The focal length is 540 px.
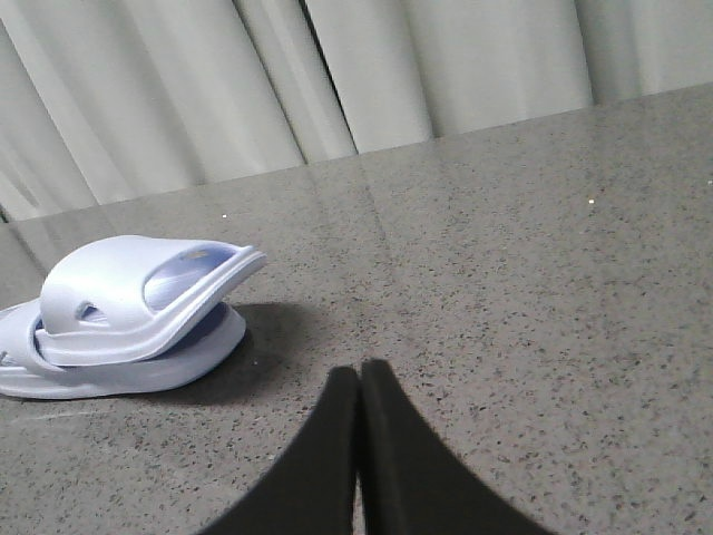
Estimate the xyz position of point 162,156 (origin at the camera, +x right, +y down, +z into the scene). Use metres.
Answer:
(-0.273, -0.137, 0.753)

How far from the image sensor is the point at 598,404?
24.1cm

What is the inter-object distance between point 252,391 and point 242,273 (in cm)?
7.2

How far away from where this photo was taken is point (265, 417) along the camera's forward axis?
30.3 centimetres

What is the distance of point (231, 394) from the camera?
1.088 feet

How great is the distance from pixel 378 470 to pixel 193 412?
10.82 inches

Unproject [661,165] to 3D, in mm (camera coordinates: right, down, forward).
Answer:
(221, -67, 405)

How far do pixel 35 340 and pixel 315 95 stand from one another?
394 millimetres

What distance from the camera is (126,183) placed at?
79.7 centimetres

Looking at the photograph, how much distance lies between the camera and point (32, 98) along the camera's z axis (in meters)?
0.77

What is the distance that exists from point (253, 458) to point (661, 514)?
0.18 meters

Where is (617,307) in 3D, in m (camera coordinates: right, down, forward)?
(0.136, 0.027, 0.290)

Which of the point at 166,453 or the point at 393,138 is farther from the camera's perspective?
the point at 393,138

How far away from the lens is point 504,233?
391 millimetres

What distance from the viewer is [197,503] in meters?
0.27

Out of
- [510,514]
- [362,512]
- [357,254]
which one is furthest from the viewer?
[357,254]

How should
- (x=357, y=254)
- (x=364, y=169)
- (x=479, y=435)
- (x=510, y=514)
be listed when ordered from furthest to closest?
(x=364, y=169), (x=357, y=254), (x=479, y=435), (x=510, y=514)

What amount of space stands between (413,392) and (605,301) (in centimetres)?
11.5

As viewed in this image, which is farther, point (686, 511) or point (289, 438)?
point (289, 438)

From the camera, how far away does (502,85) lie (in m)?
0.57

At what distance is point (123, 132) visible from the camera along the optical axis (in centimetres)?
74.5

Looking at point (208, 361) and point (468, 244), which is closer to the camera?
point (208, 361)

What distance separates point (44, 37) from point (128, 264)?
53.4cm
